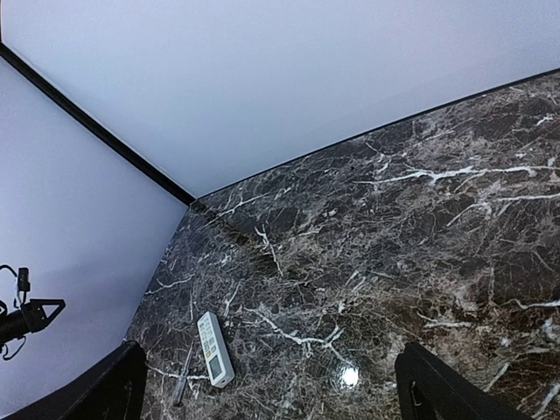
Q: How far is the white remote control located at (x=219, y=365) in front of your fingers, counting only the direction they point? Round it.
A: approx. 0.20 meters
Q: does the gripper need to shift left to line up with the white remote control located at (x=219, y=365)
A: yes
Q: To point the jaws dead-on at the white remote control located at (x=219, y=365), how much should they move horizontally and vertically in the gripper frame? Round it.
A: left by 0.08 meters / down by 0.29 meters
